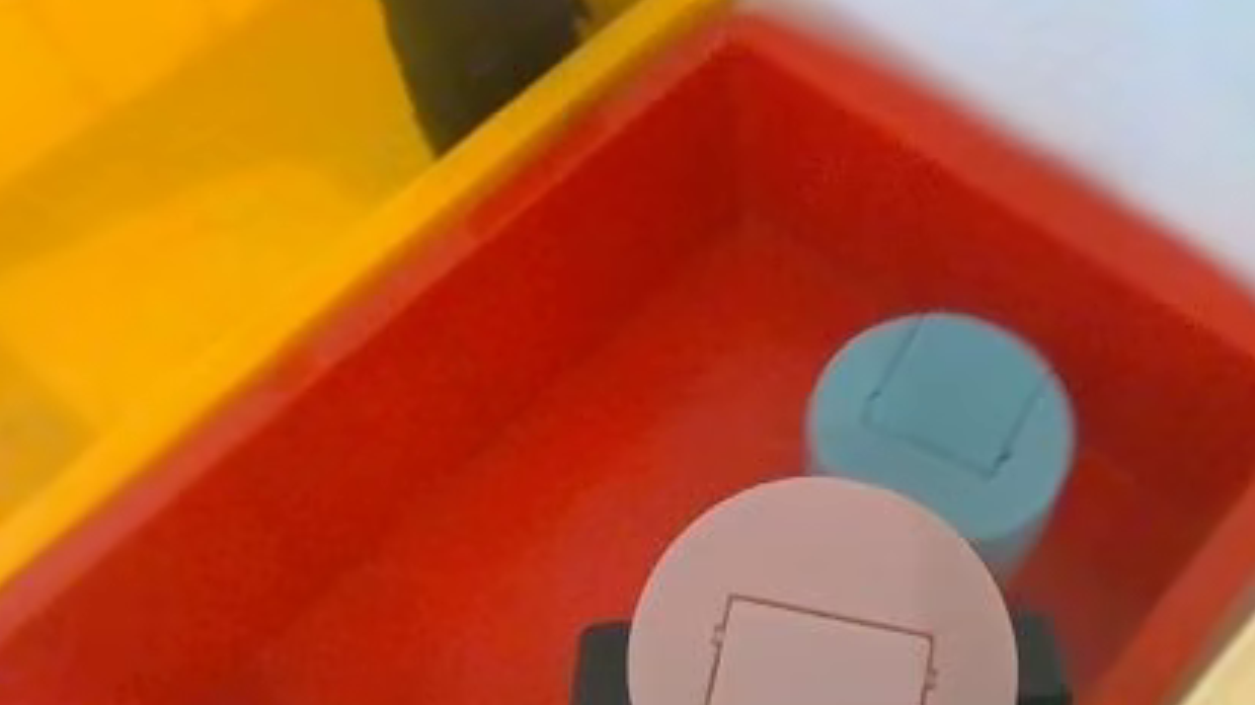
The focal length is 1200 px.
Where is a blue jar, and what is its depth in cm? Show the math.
Position in the image: (943, 439)
Edges: (834, 361), (1063, 481)
Apparent span = √((1063 − 834)² + (481 − 361)²) = 259 px
True span ≈ 4.8 cm
Distance from the camera = focal length × true span / apparent span = 1200 × 4.8 / 259 = 22.2 cm
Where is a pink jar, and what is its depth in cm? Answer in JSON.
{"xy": [825, 679], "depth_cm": 14.8}
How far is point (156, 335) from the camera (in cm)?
33.6
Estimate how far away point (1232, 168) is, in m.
0.247
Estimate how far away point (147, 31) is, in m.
0.365
